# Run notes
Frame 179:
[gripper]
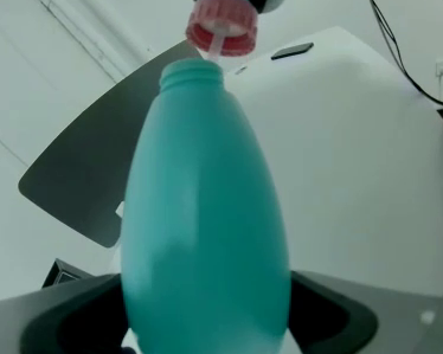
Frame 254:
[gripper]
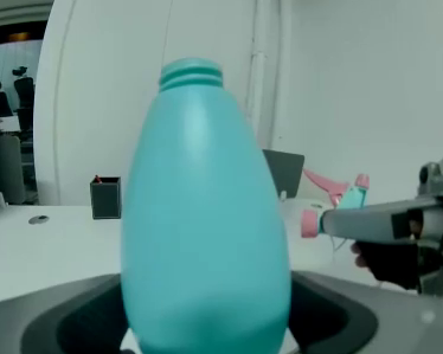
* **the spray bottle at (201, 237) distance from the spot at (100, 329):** 6.6 centimetres
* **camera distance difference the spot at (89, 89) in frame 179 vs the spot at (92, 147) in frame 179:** 22.6 centimetres
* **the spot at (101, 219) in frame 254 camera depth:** 45.7 centimetres
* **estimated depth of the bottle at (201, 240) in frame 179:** 6.4 centimetres
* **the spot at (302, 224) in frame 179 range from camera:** 19.2 centimetres
